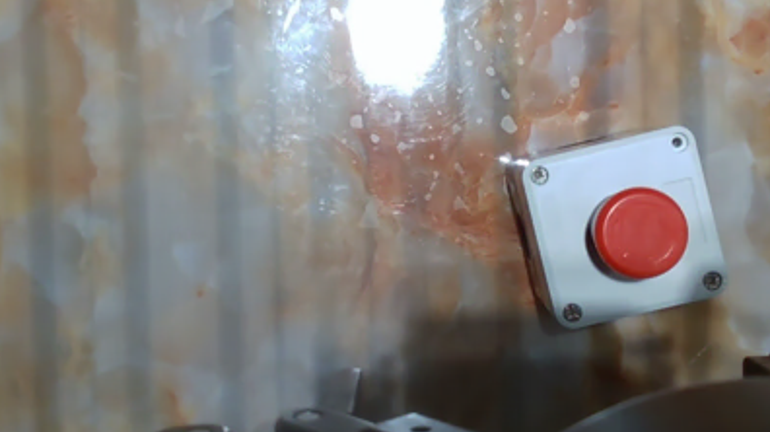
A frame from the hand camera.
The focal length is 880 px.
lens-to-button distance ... 336 mm
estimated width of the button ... 35 mm
